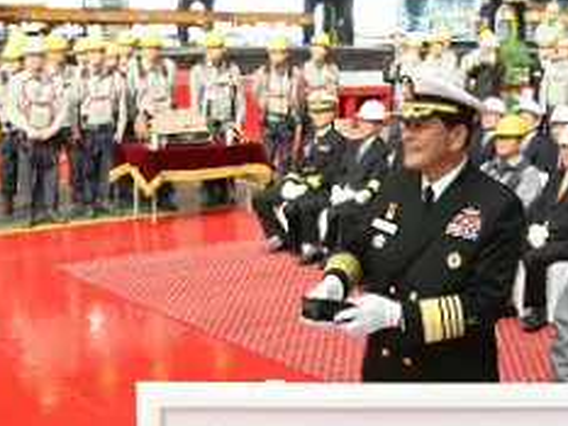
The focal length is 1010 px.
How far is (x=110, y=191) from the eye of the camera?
1359 cm

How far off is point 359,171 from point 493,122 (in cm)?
148

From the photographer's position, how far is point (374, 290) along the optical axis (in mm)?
3690

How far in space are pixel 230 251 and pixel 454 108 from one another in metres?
7.45

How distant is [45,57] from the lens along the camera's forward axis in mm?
12179

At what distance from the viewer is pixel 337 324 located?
307 centimetres

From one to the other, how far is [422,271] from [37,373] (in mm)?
4324

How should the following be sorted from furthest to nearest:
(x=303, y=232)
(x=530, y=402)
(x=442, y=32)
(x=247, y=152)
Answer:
1. (x=442, y=32)
2. (x=247, y=152)
3. (x=303, y=232)
4. (x=530, y=402)

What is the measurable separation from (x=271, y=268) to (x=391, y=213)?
6.39 metres

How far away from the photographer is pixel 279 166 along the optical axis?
1310cm

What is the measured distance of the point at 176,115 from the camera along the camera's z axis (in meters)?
12.1

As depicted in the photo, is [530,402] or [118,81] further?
[118,81]

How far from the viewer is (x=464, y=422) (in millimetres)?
2570

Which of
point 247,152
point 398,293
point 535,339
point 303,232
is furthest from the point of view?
point 247,152

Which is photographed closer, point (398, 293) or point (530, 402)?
point (530, 402)

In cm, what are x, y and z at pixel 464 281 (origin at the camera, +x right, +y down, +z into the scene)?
(61, 23, 339)

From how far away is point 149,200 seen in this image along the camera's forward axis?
1345 centimetres

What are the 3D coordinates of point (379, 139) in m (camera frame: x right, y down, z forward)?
(0.90, -0.68, 9.49)

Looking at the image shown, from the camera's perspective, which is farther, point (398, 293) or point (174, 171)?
point (174, 171)

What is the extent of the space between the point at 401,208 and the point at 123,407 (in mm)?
3410

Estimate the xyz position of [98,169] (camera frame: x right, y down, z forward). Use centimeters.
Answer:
(-220, -52, 1281)

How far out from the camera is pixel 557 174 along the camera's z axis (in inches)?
351

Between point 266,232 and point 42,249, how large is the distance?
229 cm
